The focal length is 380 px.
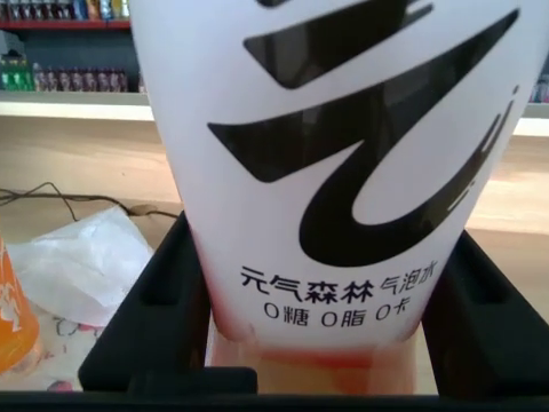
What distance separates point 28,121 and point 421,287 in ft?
2.35

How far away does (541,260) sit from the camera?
46.0cm

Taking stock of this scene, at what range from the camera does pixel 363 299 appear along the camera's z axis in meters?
0.07

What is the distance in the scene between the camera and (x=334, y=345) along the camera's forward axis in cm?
8.1

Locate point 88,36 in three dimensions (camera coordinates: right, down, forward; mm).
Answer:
(-997, -916, 2054)

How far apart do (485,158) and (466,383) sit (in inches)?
1.82

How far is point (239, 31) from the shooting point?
0.150ft

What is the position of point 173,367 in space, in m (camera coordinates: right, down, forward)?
(-0.018, 0.029, 0.068)

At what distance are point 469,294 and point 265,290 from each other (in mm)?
46

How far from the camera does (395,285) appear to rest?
0.07 meters

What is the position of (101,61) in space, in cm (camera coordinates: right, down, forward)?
(-95.2, -80.0, 210.6)

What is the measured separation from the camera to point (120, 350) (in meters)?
0.07

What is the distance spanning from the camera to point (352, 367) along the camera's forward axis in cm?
8.7

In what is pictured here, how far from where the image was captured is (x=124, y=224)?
1.247ft

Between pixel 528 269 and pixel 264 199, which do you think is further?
pixel 528 269

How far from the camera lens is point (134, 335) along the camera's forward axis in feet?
0.24

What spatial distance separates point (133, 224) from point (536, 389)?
1.224 ft

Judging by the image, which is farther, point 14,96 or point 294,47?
point 14,96

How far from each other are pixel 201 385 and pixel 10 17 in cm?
235.3

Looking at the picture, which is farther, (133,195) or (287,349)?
(133,195)

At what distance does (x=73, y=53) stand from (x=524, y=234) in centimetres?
232.9

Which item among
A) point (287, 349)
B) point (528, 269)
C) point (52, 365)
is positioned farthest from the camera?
point (528, 269)

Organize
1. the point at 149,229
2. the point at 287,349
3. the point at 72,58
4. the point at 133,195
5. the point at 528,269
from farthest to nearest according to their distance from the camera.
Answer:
the point at 72,58, the point at 133,195, the point at 149,229, the point at 528,269, the point at 287,349
